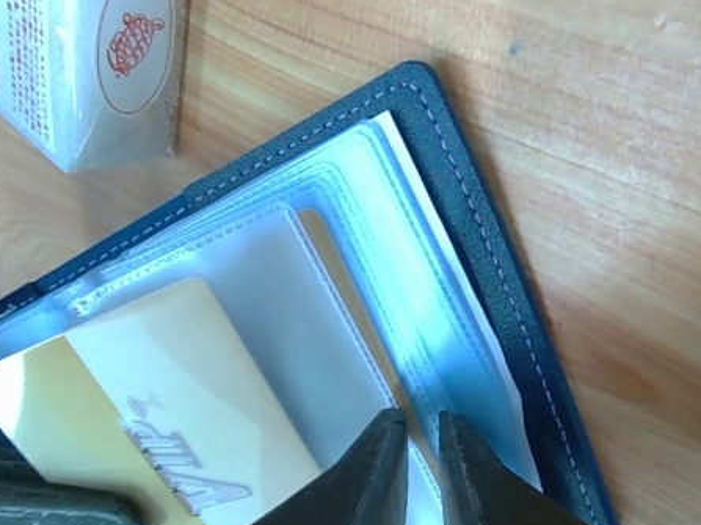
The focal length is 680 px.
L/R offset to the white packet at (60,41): 7.4 cm left
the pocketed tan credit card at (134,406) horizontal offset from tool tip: 5.6 cm left
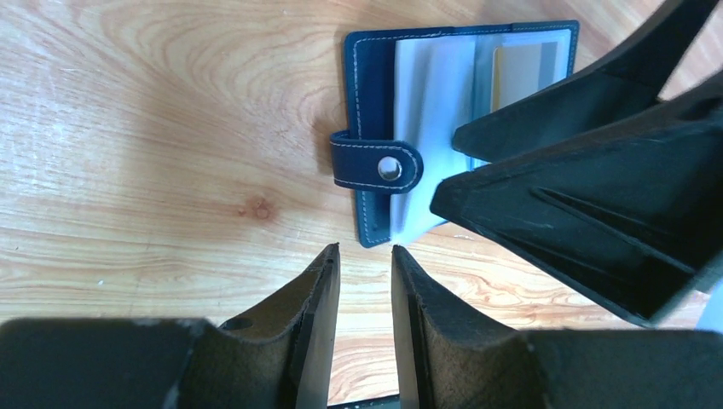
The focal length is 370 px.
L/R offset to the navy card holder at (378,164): 0.5 cm right
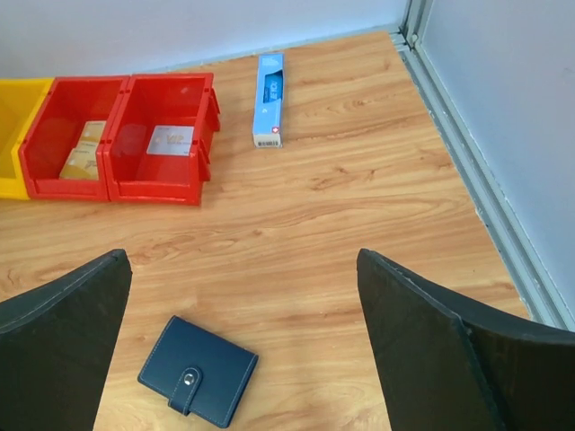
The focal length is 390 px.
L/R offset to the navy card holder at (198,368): 4.0 cm left
